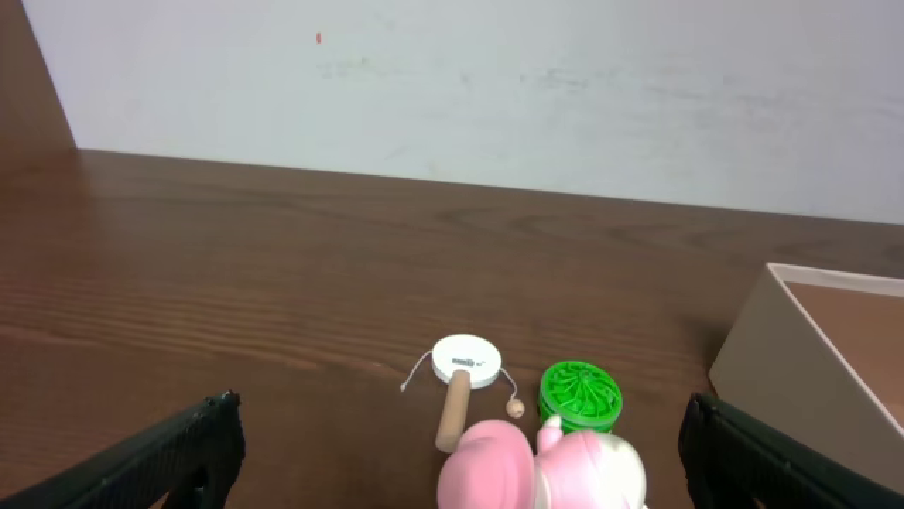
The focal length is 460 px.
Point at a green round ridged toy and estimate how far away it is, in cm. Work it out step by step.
Position in the image: (579, 389)
Endpoints: (540, 396), (620, 396)
Size in the image = 620 − 540 = 80 px
Actual size ≈ 5.2 cm
Depth = focal length × actual size / size in the image = 460 × 5.2 / 80 = 29.9 cm
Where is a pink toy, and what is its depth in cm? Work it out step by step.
Position in the image: (582, 474)
Endpoints: (447, 462), (640, 462)
Size in the image = 640 − 447 = 193 px
Actual size ≈ 9.9 cm
Depth = focal length × actual size / size in the image = 460 × 9.9 / 193 = 23.6 cm
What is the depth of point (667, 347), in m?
0.37
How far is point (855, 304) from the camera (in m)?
0.28
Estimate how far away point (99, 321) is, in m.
0.35
